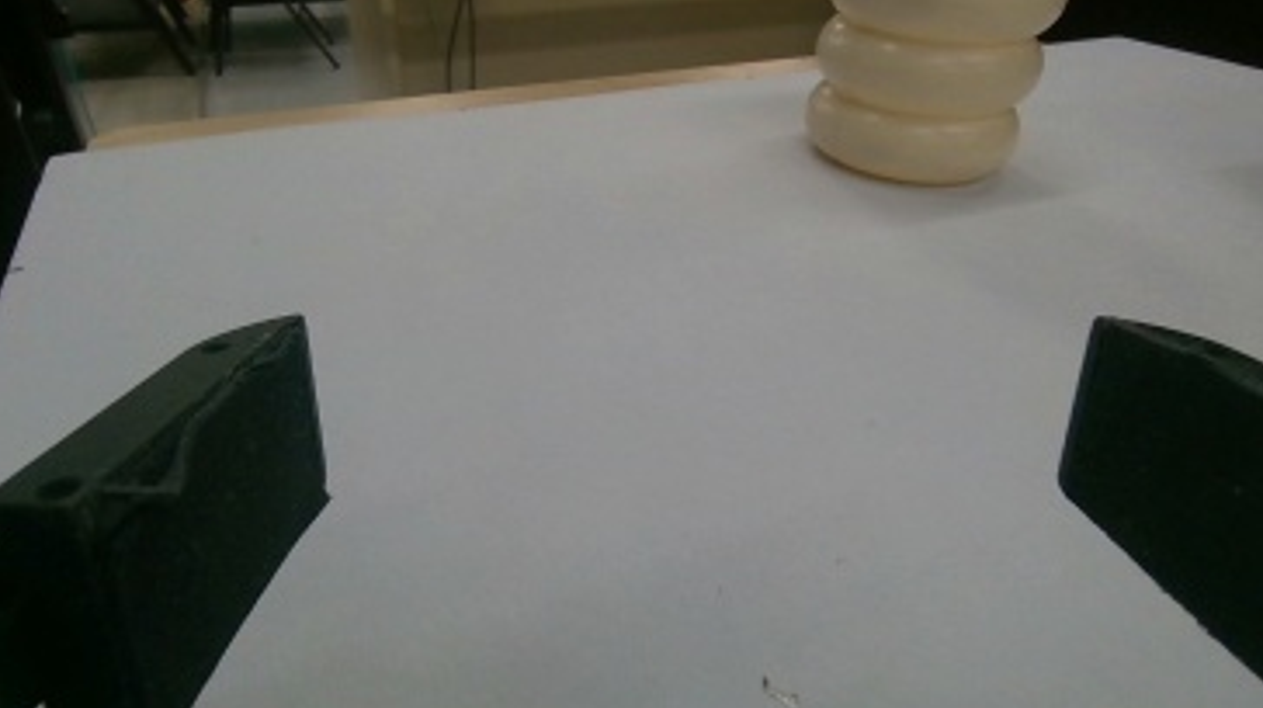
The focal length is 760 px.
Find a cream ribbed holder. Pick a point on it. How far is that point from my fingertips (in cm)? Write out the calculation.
Where the fingertips would meet: at (677, 343), depth: about 11.2 cm
Cream ribbed holder: at (931, 57), depth: about 32.7 cm
Ahead = object depth - fingertip depth = 32.7 - 11.2 = 21.5 cm
Right of the fingertips: about 13.0 cm
Down from the fingertips: about -12.1 cm
Total distance = sqrt(ahead^2 + right^2 + down^2) = sqrt(21.5^2 + 13.0^2 + (-12.1)^2) = 27.9 cm
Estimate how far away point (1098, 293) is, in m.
0.282
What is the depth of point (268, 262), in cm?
27.9
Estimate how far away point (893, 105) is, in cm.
34.2
